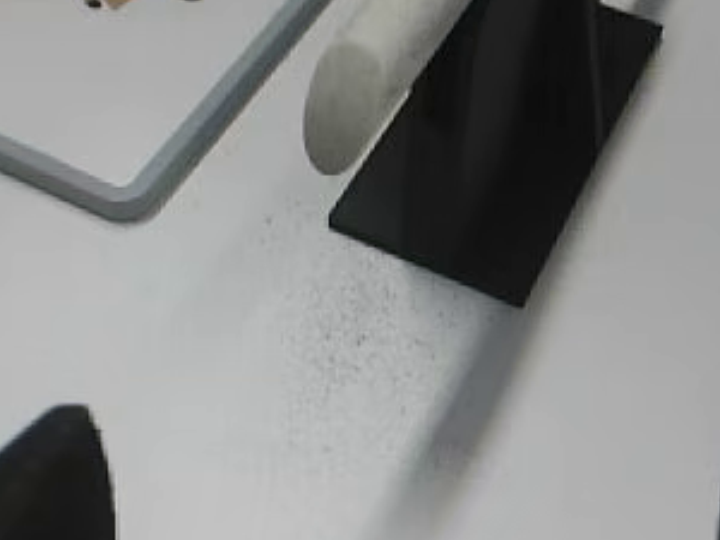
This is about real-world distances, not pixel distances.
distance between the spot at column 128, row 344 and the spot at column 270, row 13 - 15.8 centimeters.
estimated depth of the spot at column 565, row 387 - 39.3 centimeters.
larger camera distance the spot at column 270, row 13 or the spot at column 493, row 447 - The spot at column 270, row 13.
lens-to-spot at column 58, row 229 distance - 42.7 centimeters.
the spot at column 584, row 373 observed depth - 39.6 centimeters.
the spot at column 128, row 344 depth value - 40.1 centimeters.
